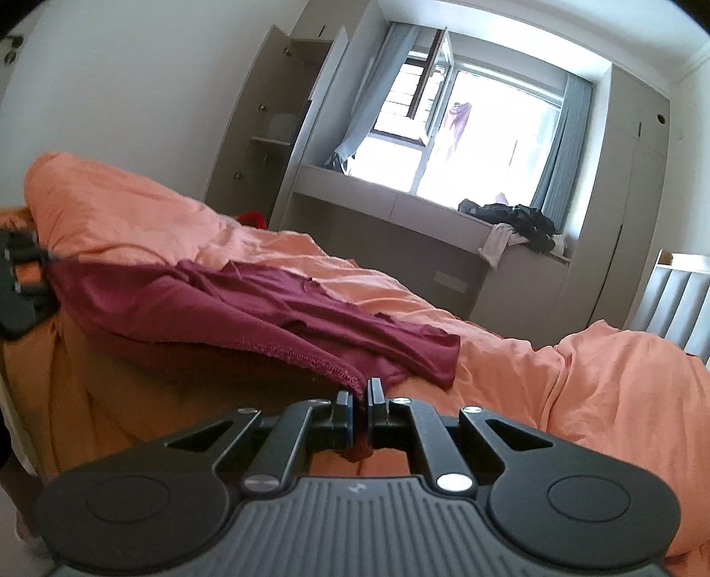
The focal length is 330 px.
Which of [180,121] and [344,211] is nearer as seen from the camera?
[180,121]

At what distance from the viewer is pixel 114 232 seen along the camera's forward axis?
0.470m

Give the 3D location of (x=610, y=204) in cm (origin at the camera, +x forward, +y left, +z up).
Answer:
(154.7, -156.5, 66.7)

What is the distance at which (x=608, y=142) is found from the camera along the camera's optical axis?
146.3 centimetres

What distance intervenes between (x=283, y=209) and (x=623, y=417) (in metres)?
2.079

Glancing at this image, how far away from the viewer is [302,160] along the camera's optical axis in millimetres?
2006

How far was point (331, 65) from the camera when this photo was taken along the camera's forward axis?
1.739 m

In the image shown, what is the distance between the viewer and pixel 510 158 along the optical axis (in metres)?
2.493

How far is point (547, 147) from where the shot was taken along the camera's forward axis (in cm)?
234.5

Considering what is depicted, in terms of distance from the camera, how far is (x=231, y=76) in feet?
5.472

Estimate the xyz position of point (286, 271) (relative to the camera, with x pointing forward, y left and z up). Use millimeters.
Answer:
(666, 152, 80)

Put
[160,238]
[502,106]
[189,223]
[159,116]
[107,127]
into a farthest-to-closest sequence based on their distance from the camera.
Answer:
[502,106] > [159,116] > [107,127] > [189,223] > [160,238]

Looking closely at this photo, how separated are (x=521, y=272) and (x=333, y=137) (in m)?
1.656

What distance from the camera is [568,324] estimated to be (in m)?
1.746

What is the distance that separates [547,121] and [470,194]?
42.79 inches

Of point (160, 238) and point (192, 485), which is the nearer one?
point (192, 485)

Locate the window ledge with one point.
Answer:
(452,221)

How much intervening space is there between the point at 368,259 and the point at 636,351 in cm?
212.8
